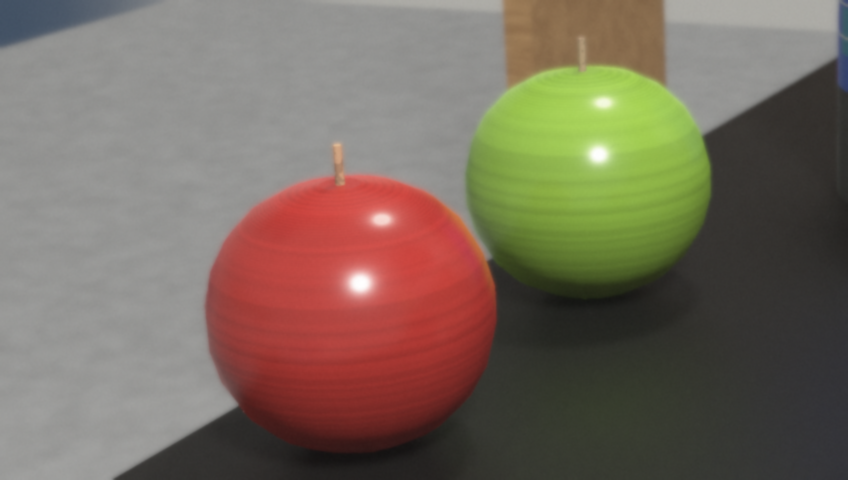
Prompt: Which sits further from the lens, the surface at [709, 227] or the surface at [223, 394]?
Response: the surface at [223, 394]

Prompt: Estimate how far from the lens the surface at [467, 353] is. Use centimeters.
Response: ~44.3 cm

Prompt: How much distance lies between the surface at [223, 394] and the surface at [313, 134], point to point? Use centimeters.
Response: ~162.1 cm

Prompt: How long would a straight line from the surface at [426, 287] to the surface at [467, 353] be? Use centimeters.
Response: ~2.2 cm

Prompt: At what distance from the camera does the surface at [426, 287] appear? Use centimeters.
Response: ~43.3 cm

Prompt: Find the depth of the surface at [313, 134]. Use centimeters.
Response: ~440.8 cm

